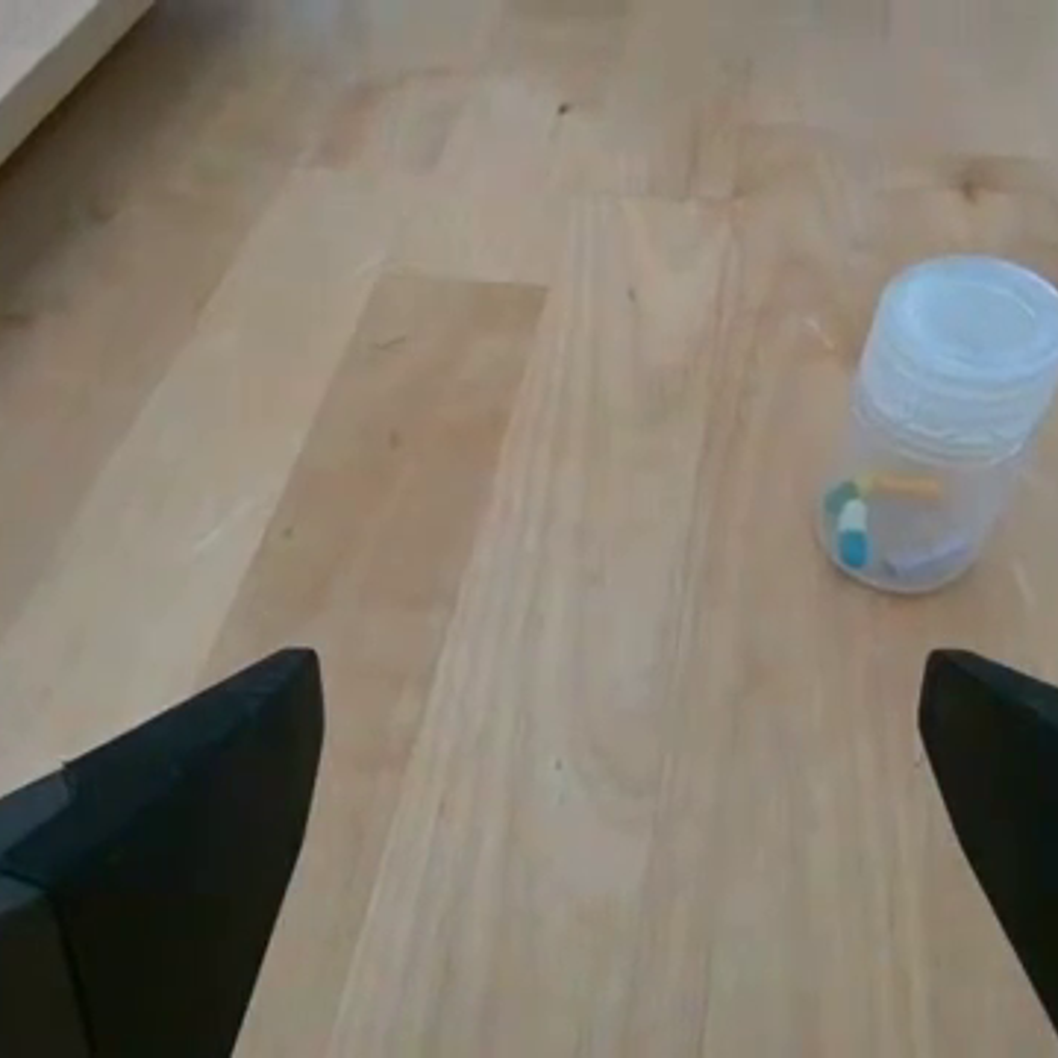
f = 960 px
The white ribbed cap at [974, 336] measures 0.031 meters across.
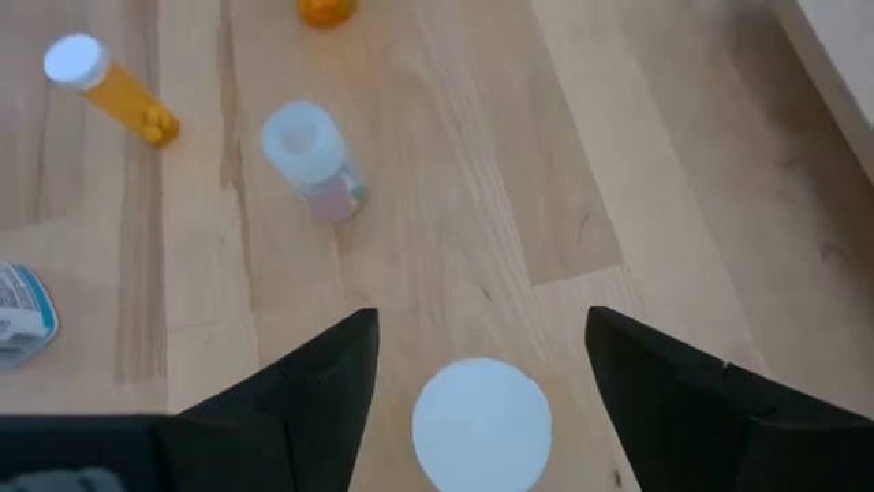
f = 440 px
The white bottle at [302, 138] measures 0.029 meters across.
